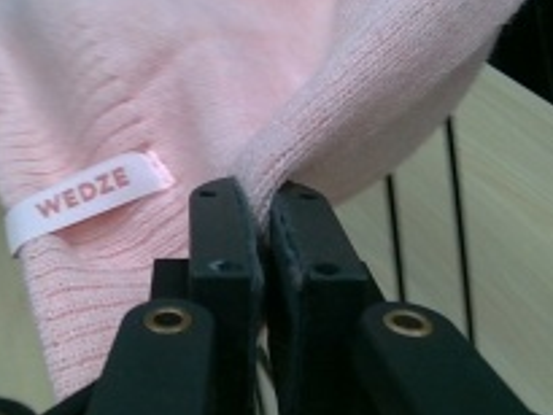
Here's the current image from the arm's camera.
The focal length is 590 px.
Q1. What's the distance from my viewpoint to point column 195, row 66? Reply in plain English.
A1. Depth: 6.3 inches.

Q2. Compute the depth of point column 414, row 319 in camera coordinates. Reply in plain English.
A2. I'd estimate 2.9 inches.

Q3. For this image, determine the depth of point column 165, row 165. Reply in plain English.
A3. Roughly 6.0 inches from the viewpoint.

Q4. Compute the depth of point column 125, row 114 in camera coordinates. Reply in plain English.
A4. 6.3 inches, roughly.

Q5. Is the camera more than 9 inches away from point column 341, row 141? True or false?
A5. false

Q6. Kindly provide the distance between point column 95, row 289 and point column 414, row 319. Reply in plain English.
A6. Just about 3.0 inches.

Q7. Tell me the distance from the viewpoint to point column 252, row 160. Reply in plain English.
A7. Close to 4.2 inches.

